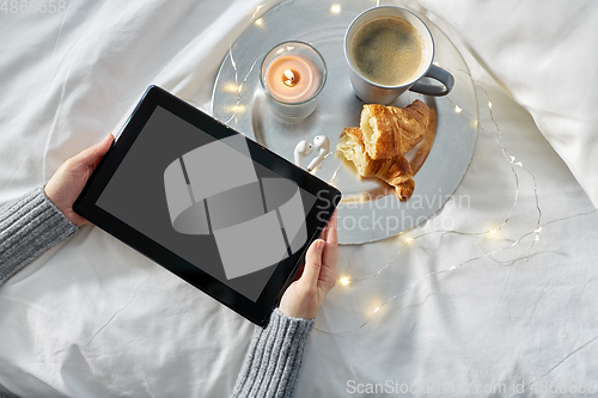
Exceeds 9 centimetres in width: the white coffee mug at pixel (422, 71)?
Yep.
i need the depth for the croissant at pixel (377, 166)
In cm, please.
Roughly 60.3 centimetres from the viewpoint.
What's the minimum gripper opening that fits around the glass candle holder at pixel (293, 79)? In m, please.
Just about 0.076 metres.
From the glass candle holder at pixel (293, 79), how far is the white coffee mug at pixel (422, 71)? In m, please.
Straight line: 0.144 metres.
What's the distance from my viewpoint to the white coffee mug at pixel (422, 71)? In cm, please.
Somewhere near 56.9 centimetres.
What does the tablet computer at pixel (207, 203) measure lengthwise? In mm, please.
230 millimetres, roughly.
